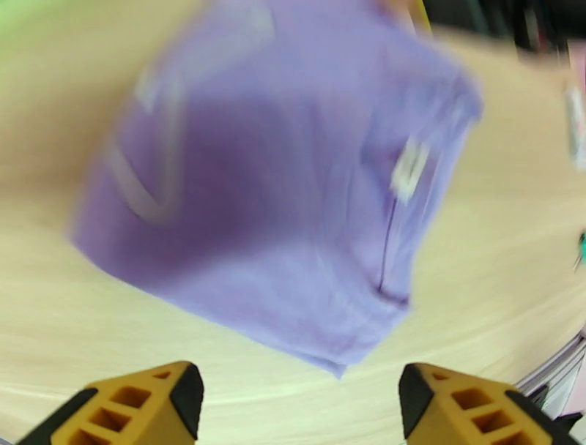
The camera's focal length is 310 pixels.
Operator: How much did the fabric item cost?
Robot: Can't tell from the photo.
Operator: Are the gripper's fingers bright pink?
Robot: No, the gripper's fingers are yellow and black.
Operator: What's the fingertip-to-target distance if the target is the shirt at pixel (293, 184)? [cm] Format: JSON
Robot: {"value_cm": 12.7}
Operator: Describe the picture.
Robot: A blurry view of a purple piece of clothing lying on a pale wooden surface, with two gripper fingers at the bottom edge.
